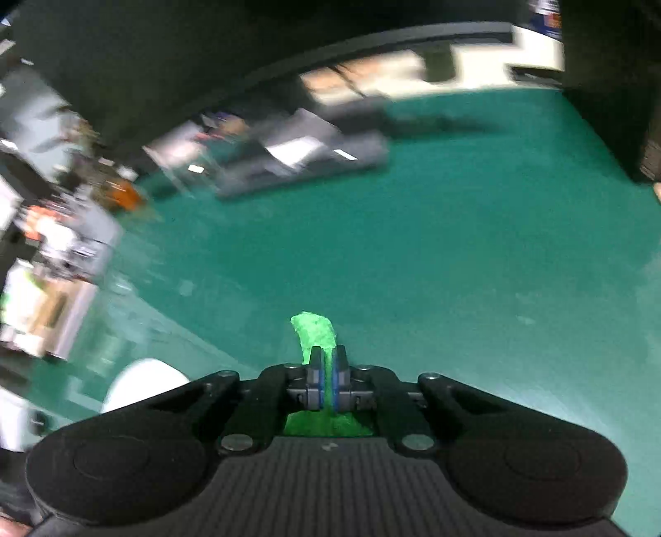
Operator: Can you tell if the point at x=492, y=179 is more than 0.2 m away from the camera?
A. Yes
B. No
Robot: A. Yes
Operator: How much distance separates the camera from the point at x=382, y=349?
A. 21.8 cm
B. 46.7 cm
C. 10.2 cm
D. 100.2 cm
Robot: A. 21.8 cm
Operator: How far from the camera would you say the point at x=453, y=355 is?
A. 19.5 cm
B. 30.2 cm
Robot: A. 19.5 cm
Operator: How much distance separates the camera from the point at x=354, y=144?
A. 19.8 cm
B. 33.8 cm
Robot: B. 33.8 cm
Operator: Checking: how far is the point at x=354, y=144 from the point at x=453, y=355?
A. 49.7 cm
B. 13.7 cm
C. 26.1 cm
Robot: C. 26.1 cm
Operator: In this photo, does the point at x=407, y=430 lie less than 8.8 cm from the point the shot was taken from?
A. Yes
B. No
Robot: A. Yes
